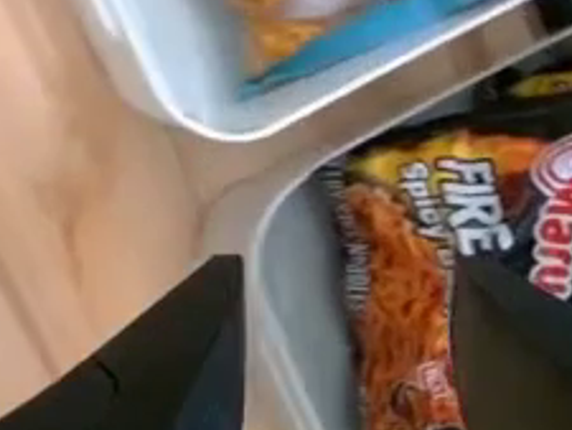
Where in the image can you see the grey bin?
(301, 375)

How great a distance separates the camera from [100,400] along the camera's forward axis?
0.07 metres

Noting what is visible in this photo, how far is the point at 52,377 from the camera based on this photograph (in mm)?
285

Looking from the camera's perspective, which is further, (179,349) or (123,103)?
(123,103)

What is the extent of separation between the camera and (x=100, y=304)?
290 millimetres

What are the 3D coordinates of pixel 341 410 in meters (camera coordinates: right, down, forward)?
(0.021, 0.075, 0.324)

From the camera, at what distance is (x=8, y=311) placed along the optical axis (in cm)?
27.8

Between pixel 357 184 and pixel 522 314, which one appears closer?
pixel 522 314

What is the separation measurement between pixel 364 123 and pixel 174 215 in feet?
0.28

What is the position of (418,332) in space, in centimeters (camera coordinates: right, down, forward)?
(4.4, 3.8, 27.8)

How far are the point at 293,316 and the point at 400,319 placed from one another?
0.05 metres

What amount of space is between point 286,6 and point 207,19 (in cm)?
4.1

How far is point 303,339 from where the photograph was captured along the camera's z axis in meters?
0.32

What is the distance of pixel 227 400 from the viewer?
0.09m

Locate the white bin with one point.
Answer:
(113, 47)

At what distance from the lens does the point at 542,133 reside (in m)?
0.27

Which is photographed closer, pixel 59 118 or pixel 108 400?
pixel 108 400

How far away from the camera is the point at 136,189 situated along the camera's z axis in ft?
0.96

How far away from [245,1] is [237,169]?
6.5 cm
